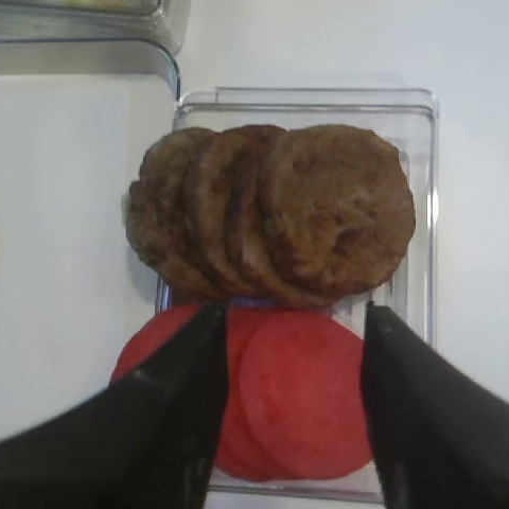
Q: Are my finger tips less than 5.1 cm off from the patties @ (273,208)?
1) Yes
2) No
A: 2)
